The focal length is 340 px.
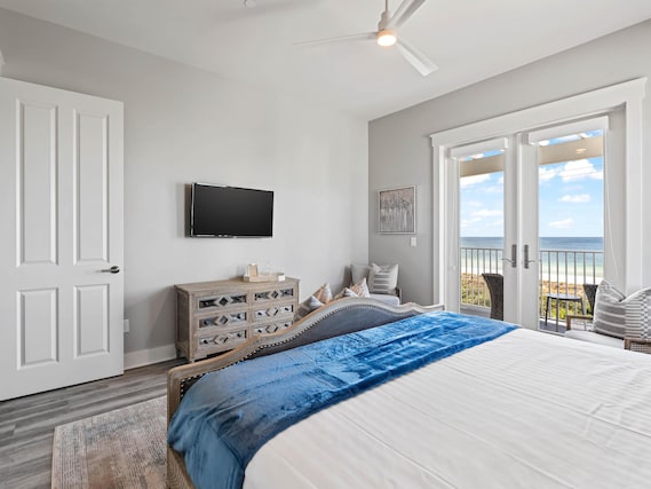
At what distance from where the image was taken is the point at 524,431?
38.1 inches

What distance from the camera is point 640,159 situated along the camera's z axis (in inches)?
110

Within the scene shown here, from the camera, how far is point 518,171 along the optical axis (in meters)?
3.54

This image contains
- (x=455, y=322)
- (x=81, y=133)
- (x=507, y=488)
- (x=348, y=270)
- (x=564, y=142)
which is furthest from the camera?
(x=348, y=270)

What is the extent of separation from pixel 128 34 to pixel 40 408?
3023 mm

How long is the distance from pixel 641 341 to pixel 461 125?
269cm

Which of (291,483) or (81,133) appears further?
(81,133)

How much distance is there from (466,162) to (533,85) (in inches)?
38.5

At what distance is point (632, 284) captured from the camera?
2823 millimetres

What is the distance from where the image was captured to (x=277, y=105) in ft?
13.2

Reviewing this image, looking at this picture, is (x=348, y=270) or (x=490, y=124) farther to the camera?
(x=348, y=270)

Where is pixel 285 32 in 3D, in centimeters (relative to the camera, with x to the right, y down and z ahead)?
(-34, -181, 286)

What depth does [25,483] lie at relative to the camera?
164cm

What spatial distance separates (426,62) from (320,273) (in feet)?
8.90

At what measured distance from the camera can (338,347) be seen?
5.34ft

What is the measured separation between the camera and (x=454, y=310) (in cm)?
411

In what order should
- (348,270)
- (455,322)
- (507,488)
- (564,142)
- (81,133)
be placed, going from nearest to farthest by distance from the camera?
(507,488) < (455,322) < (81,133) < (564,142) < (348,270)

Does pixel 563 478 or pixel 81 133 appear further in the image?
pixel 81 133

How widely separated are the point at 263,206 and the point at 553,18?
10.1 ft

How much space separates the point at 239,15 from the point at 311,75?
44.0 inches

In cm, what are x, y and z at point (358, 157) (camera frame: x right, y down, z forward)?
(49, -128, 493)

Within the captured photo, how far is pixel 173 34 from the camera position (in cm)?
287

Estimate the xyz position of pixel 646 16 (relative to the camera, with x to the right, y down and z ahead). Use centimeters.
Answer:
(254, -180, 269)
